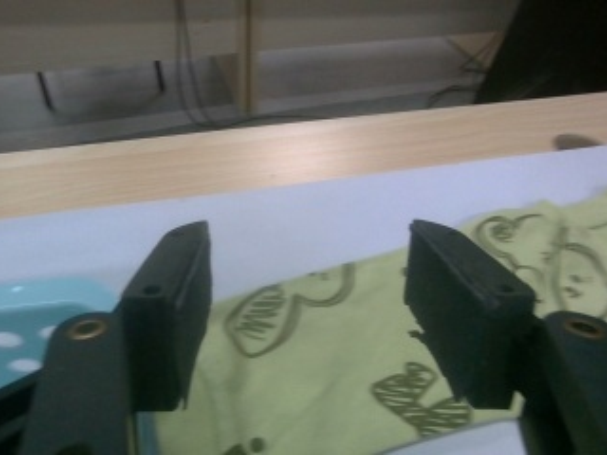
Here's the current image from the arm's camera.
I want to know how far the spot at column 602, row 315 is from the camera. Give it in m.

About 0.23 meters.

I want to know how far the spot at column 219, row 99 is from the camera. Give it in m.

About 1.53 meters.

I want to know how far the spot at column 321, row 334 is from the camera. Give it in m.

About 0.21 meters.

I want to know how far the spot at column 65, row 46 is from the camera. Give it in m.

About 1.08 meters.

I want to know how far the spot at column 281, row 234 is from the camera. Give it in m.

About 0.25 meters.

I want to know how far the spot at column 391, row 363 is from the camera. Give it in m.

About 0.20 meters.

